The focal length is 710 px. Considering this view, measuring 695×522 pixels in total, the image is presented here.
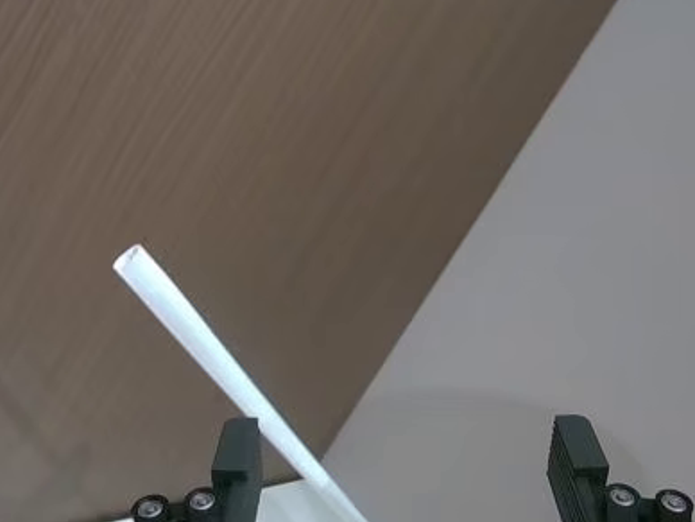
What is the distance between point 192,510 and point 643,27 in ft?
2.373

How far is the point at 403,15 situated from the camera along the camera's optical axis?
19.68 inches

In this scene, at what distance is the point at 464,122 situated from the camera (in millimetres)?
653

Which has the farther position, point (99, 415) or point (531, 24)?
point (531, 24)

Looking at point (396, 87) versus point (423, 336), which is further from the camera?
point (423, 336)

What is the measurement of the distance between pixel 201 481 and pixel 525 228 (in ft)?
1.386

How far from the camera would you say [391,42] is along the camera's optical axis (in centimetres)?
50.6

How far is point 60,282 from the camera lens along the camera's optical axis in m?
0.402

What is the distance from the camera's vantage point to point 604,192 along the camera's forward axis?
72.6 centimetres

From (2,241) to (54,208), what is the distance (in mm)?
30

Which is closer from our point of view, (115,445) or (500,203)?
(115,445)

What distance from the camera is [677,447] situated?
670mm

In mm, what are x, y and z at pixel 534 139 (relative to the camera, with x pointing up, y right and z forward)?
(133, 204, 767)

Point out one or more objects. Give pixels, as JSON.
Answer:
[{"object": "straw", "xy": [214, 356]}]

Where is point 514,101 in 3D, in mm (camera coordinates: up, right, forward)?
(159, 168, 706)

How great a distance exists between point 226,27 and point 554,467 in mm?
306

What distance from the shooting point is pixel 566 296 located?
736 millimetres

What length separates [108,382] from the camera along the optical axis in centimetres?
48.0
